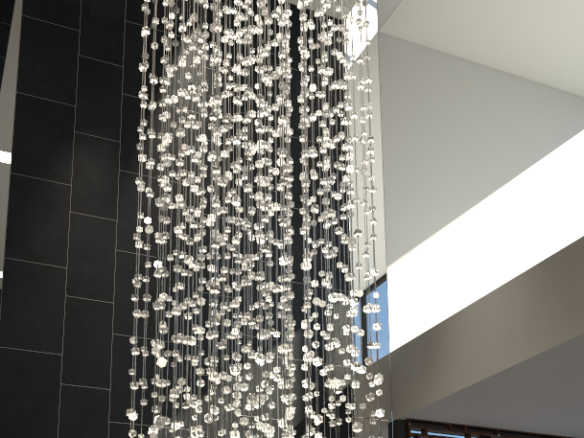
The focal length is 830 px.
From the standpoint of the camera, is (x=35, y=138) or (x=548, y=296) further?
(x=35, y=138)

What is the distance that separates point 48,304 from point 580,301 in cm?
299

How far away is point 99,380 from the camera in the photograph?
4875mm

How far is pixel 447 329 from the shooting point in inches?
207

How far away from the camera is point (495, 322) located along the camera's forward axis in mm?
4837

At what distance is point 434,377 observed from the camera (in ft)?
17.3

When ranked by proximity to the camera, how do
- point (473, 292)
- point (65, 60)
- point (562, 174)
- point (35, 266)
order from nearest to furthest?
point (35, 266) → point (65, 60) → point (473, 292) → point (562, 174)

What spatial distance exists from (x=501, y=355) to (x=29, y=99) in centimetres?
330

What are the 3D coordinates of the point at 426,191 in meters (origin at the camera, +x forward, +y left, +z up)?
(6.63, -1.02, 0.19)

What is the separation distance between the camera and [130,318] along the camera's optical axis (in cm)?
515

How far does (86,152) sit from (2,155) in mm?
524

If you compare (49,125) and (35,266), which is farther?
(49,125)

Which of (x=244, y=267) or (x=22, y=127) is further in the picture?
(x=22, y=127)

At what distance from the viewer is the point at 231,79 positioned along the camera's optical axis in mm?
5378

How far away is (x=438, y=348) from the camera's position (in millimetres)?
5302

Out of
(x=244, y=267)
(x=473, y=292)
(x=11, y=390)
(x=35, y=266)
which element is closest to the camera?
(x=244, y=267)

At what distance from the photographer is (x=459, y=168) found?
22.6 feet

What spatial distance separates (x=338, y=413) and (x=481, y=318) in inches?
46.1

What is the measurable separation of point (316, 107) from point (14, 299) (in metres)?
2.72

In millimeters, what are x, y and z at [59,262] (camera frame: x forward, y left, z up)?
(5123, 1410, -256)

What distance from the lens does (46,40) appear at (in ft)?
19.0

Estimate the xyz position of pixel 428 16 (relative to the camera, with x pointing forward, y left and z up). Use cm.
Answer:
(699, -103, 146)

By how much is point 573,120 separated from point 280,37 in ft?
12.2
